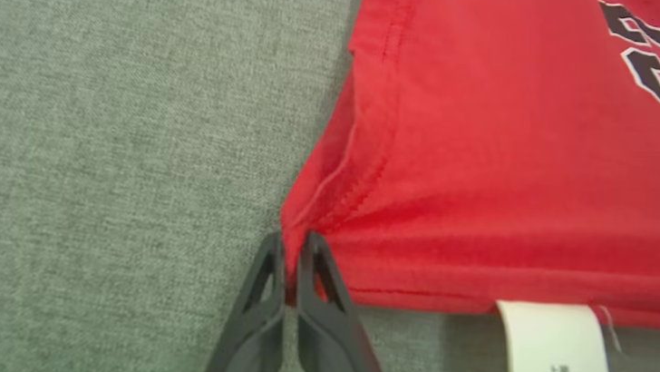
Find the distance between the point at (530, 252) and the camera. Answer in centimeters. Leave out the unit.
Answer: 13.1
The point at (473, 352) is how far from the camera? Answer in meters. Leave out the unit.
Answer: 0.120
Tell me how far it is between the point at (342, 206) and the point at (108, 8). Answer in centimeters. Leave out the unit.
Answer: 9.8
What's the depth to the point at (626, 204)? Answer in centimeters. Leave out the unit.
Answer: 15.8
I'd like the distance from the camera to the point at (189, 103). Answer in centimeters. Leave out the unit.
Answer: 12.7
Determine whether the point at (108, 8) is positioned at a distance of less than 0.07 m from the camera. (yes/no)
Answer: No.
